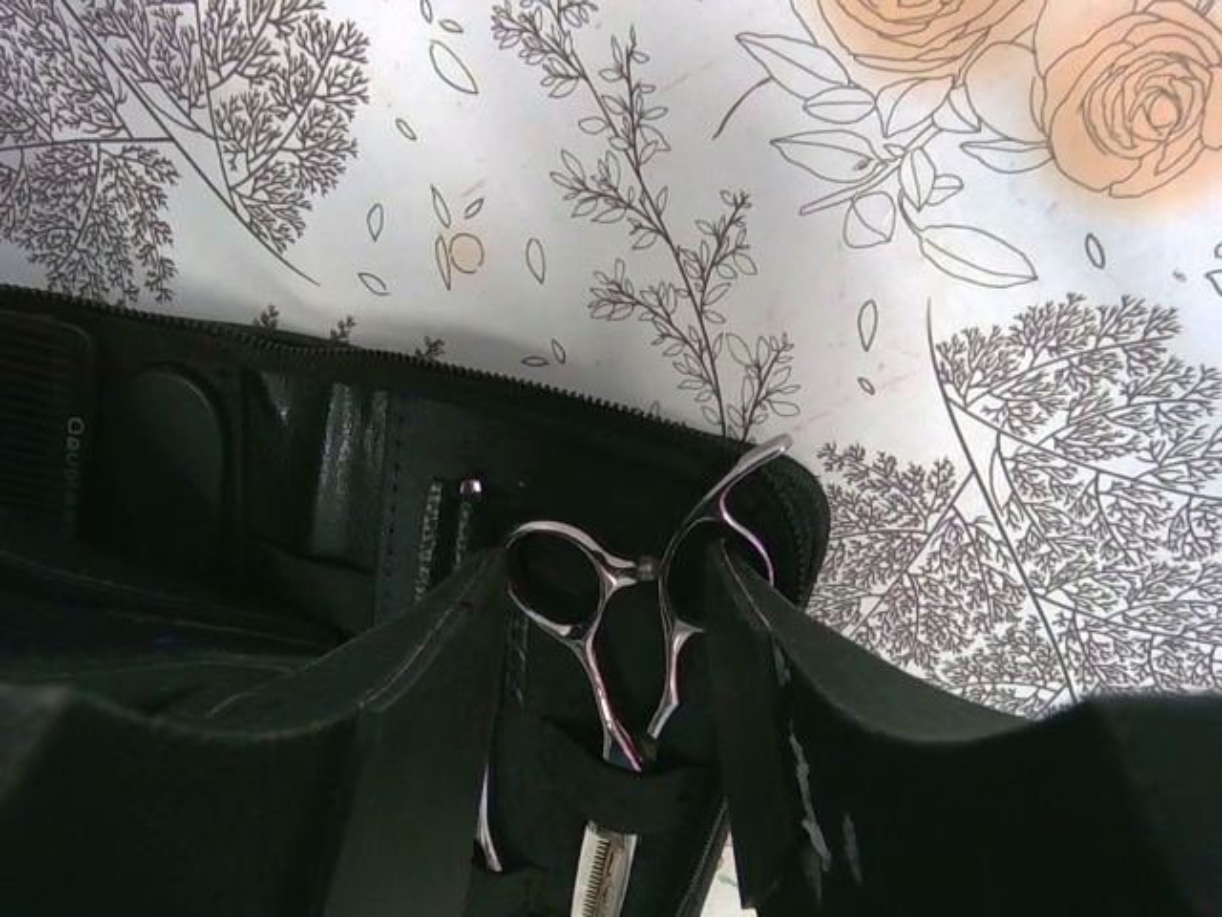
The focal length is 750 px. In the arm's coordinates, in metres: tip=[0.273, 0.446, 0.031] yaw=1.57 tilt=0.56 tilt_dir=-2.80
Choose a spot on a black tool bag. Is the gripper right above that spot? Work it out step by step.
Black tool bag: at (298, 705)
Going straight down, the gripper lands at: (604, 563)
Error right in the image ~ -0.013 m
Error up in the image ~ 0.022 m, after correcting for the viewing angle (in raw pixels, the point is below the landing spot)
Image right, in the arm's axes = (cos(yaw), sin(yaw)) = (cos(1.57), sin(1.57)) = (0.001, 1.000)
Image up, in the arm's axes = (-sin(yaw), cos(yaw)) = (-1.000, 0.001)
Move = error right * image right + error up * image up = -0.013 * (0.001, 1.000) + 0.022 * (-1.000, 0.001) = (-0.022, -0.013) m
Target = tip + move = (0.273, 0.446) + (-0.022, -0.013) = (0.251, 0.433) m
Distance to move = sqrt((-0.022)**2 + (-0.013)**2) = 0.026 m
Lined up (within 0.02 m)? 0.026 >= 0.02, so no
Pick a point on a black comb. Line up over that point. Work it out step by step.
Black comb: at (48, 377)
Going straight down, the gripper lands at: (604, 563)
Error right in the image ~ -0.106 m
Error up in the image ~ 0.036 m
Image right, in the arm's axes = (cos(yaw), sin(yaw)) = (cos(1.57), sin(1.57)) = (0.001, 1.000)
Image up, in the arm's axes = (-sin(yaw), cos(yaw)) = (-1.000, 0.001)
Move = error right * image right + error up * image up = -0.106 * (0.001, 1.000) + 0.036 * (-1.000, 0.001) = (-0.036, -0.106) m
Target = tip + move = (0.273, 0.446) + (-0.036, -0.106) = (0.237, 0.340) m
Distance to move = sqrt((-0.036)**2 + (-0.106)**2) = 0.112 m
Lined up to begin with (within 0.02 m)? 0.112 >= 0.02, so no
